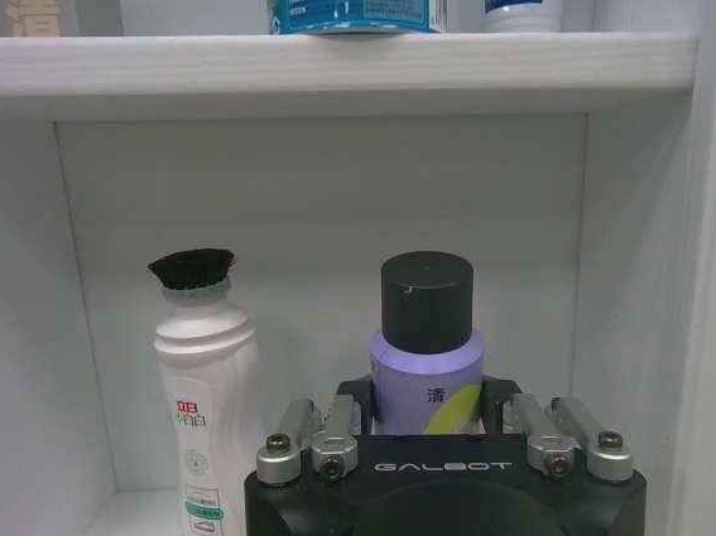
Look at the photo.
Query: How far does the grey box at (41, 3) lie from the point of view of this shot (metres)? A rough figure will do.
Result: 0.18 meters or so.
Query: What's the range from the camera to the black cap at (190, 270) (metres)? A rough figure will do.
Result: About 0.20 meters from the camera.
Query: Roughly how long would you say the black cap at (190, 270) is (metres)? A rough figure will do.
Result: It comes to about 0.03 meters.
